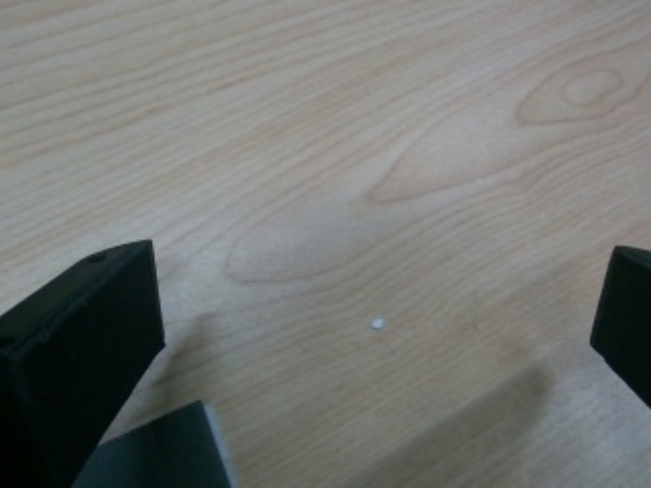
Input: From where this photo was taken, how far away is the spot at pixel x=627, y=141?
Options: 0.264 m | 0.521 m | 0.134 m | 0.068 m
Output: 0.134 m
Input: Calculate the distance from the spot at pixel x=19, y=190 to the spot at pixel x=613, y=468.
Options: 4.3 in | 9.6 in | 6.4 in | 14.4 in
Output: 6.4 in
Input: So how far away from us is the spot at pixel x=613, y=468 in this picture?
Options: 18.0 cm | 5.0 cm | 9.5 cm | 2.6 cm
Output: 9.5 cm
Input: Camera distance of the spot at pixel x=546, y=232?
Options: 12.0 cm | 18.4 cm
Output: 12.0 cm
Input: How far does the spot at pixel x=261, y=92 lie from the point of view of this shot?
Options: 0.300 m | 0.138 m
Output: 0.138 m
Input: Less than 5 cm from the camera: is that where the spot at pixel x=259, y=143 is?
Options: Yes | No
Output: No
